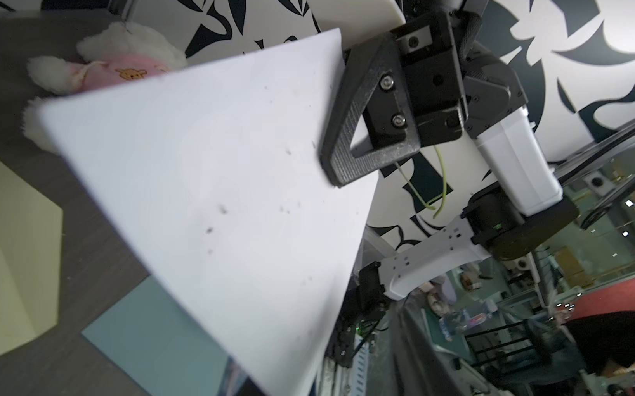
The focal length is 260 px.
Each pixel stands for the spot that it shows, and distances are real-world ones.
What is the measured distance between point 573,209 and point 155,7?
91.1 centimetres

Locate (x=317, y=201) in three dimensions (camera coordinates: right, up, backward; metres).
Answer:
(0.001, -0.001, -0.090)

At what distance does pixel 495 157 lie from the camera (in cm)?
28.1

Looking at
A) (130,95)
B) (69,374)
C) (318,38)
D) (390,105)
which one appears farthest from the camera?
(69,374)

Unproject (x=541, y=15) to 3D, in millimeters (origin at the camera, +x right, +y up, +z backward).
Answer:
(462, 353, -464)

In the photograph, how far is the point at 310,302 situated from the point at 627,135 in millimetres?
862

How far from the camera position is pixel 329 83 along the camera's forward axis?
0.11 metres

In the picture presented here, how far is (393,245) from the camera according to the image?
3.010 feet

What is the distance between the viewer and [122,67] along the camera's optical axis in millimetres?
440

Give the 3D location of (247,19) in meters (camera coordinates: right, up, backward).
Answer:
(-0.163, 0.396, -0.604)

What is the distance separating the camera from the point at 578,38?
468mm

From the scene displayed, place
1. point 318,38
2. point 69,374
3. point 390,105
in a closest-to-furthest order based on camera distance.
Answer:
point 318,38 → point 390,105 → point 69,374

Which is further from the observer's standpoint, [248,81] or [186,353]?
[186,353]

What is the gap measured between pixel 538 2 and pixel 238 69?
0.70 m

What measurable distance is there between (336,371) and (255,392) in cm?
53.9

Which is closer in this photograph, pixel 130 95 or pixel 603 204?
pixel 130 95

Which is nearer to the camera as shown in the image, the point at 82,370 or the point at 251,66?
the point at 251,66

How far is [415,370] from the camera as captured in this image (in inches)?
2.63

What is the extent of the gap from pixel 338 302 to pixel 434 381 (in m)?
0.04

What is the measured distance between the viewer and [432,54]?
0.13 metres

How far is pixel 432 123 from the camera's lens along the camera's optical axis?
0.14 metres

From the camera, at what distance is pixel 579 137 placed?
0.57 m

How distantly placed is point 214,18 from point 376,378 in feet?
2.80
